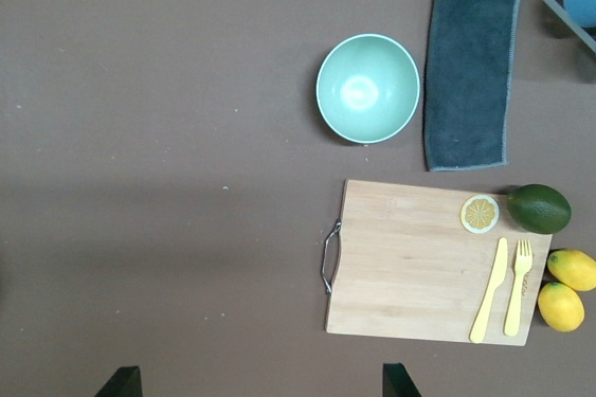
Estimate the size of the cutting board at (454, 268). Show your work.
Physical span ≈ 32.8 cm
Endpoints: (337, 256), (542, 277)
Span in the image = √((542 - 337)² + (277 - 256)²) = 206 px
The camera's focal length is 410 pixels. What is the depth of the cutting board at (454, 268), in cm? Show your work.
Depth = focal length · physical span / span in the image = 410 · 32.8 / 206 = 65.3 cm
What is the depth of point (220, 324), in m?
0.623
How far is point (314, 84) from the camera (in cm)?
55.9
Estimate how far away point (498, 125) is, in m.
0.588
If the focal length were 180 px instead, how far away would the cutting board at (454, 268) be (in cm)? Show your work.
Depth = focal length · physical span / span in the image = 180 · 32.8 / 206 = 28.7 cm
